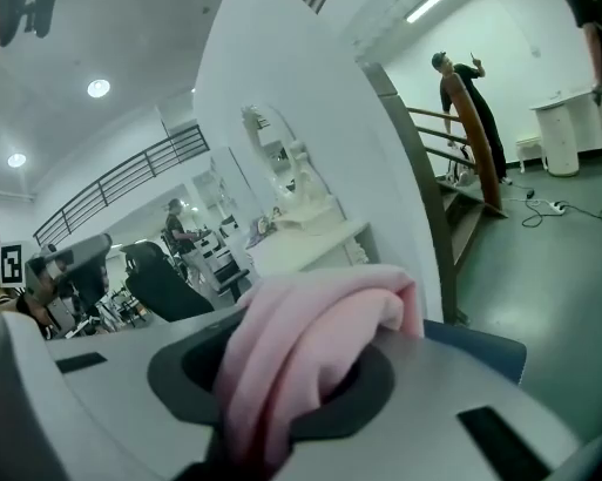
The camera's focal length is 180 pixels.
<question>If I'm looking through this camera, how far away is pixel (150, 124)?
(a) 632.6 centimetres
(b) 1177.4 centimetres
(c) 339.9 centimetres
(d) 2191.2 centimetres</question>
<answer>(c)</answer>
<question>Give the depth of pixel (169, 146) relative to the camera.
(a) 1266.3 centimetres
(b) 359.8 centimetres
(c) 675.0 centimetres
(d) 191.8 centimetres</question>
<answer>(b)</answer>
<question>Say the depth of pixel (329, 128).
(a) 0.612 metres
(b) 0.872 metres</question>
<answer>(a)</answer>
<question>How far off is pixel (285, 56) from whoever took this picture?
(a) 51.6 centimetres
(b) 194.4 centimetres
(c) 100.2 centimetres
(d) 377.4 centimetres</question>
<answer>(a)</answer>
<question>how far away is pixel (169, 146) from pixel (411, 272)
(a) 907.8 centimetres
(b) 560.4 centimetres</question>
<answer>(b)</answer>
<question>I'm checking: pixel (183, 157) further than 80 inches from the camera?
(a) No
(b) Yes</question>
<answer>(b)</answer>
